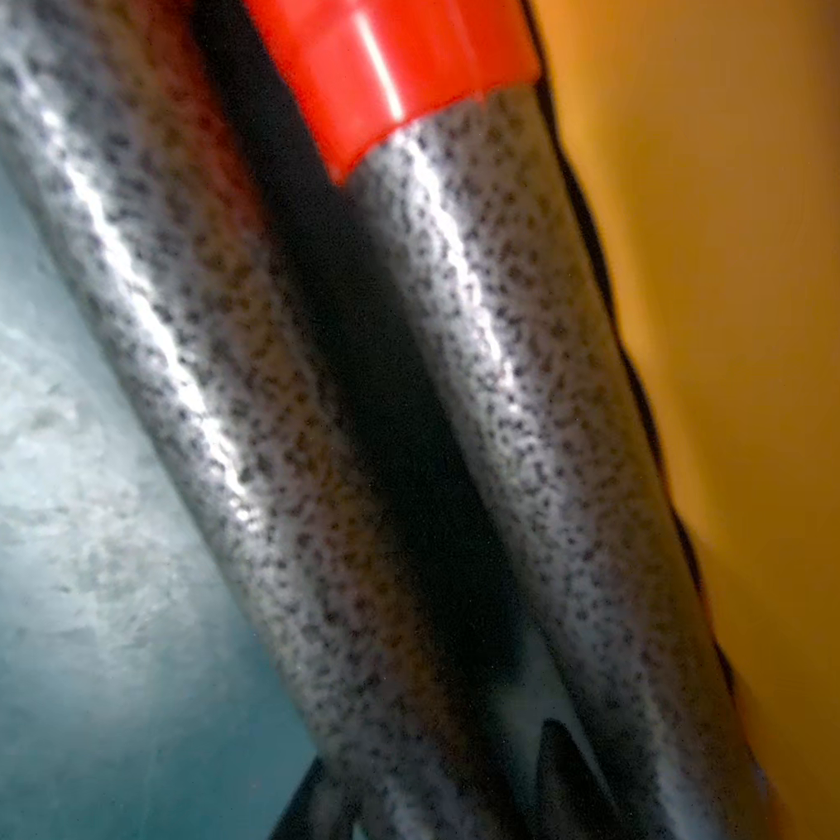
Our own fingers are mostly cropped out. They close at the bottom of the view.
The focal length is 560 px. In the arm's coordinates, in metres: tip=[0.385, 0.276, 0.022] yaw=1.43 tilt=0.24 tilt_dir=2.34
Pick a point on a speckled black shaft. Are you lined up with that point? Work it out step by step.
Speckled black shaft: at (199, 369)
Going straight down, the gripper lands at: (461, 783)
Offset right in the image ≈ -0.033 m
Offset up in the image ≈ 0.067 m
Image right, in the arm's axes = (cos(yaw), sin(yaw)) = (cos(1.43), sin(1.43)) = (0.140, 0.990)
Image up, in the arm's axes = (-sin(yaw), cos(yaw)) = (-0.990, 0.140)
Move = offset right × image right + offset up × image up = -0.033 × (0.140, 0.990) + 0.067 × (-0.990, 0.140) = (-0.071, -0.023) m
New position = tip + move = (0.385, 0.276) + (-0.071, -0.023) = (0.314, 0.253) m
Length of the move = √((-0.071)² + (-0.023)²) = 0.075 m
Lined up (within 0.02 m)? 0.075 ≥ 0.02, so no
